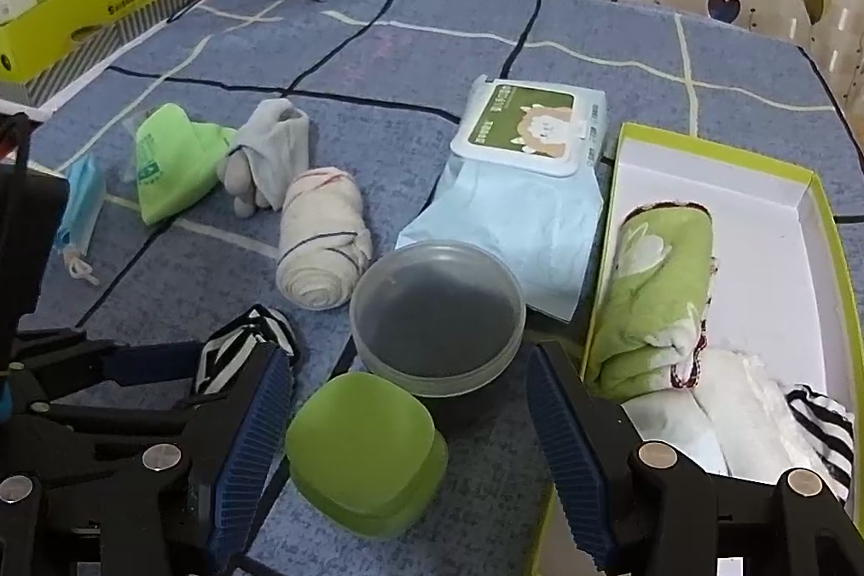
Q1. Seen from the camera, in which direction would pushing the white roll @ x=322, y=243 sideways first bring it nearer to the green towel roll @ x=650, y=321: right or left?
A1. right

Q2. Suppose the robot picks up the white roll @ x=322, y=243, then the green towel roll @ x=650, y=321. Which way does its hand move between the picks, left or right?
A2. right

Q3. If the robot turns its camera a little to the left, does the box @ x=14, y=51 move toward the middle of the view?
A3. yes

